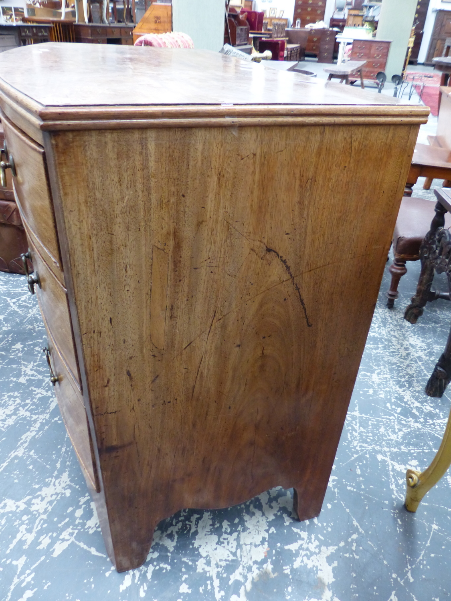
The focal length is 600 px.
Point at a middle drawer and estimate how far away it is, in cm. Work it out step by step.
Position in the image: (55, 312)
Opposite edges: (29, 240), (79, 388)
Apparent span = √((79 - 29)² + (388 - 240)²) = 156 px
Actual span ≈ 23.6 cm
Depth = focal length × actual span / apparent span = 600 × 23.6 / 156 = 90.8 cm
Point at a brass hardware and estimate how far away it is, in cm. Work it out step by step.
Position in the image: (30, 276)
Opposite edges: (24, 252), (33, 293)
Apparent span = √((33 - 24)² + (293 - 252)²) = 42 px
Actual span ≈ 7.0 cm
Depth = focal length × actual span / apparent span = 600 × 7.0 / 42 = 100.0 cm
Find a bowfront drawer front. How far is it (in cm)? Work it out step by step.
Position in the image: (73, 414)
Opposite edges: (49, 337), (97, 491)
Apparent span = √((97 - 49)² + (491 - 337)²) = 161 px
Actual span ≈ 27.4 cm
Depth = focal length × actual span / apparent span = 600 × 27.4 / 161 = 102.1 cm
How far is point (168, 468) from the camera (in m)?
0.94
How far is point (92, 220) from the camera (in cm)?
69.8
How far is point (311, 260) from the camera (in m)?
0.82
